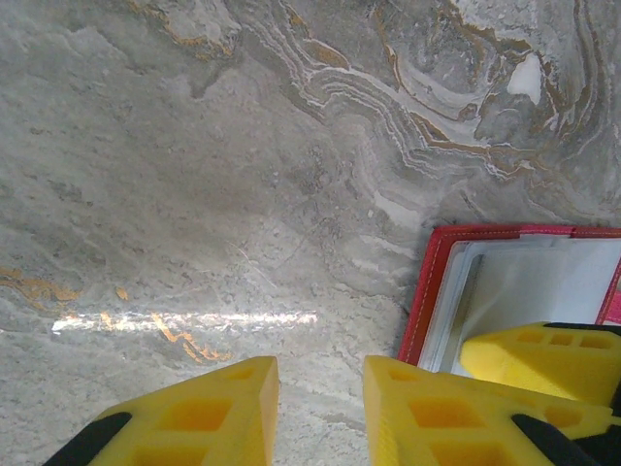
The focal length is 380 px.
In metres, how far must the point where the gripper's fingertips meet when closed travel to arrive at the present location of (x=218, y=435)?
0.04

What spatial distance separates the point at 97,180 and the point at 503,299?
17.6cm

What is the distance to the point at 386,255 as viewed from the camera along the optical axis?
15.4 centimetres

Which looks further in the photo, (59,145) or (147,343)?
(147,343)

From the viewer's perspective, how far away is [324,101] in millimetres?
124

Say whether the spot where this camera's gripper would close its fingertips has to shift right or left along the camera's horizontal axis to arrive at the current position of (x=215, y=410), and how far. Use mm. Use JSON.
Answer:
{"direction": "left", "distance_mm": 20}

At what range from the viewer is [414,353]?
6.58 inches

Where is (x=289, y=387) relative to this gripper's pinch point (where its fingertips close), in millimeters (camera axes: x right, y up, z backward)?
(-12, -27, -61)

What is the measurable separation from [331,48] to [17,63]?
0.273ft

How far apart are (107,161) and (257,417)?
7.8cm

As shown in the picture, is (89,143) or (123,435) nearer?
(123,435)

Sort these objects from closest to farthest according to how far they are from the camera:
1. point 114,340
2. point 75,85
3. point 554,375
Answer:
point 75,85 < point 114,340 < point 554,375

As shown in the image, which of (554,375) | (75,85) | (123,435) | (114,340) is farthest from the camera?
(554,375)

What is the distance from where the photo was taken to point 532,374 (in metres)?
0.15

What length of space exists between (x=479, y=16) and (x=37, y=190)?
0.15 m

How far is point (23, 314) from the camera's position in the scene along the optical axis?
0.10 meters

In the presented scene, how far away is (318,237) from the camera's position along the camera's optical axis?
0.453ft

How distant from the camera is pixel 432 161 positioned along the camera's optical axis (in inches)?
5.89

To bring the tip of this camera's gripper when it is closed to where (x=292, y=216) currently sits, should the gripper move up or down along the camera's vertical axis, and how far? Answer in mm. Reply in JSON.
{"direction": "up", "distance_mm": 41}

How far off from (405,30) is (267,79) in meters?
0.05

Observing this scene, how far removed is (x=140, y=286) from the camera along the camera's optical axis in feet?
0.38

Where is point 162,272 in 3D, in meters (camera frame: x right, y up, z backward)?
(-0.047, -0.012, -0.118)

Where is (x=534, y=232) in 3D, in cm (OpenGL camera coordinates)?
(10.6, 0.1, -18.3)

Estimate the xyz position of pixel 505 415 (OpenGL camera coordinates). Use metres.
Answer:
(0.031, -0.030, -0.062)

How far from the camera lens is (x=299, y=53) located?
11.5 cm

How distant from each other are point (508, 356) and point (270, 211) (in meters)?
0.12
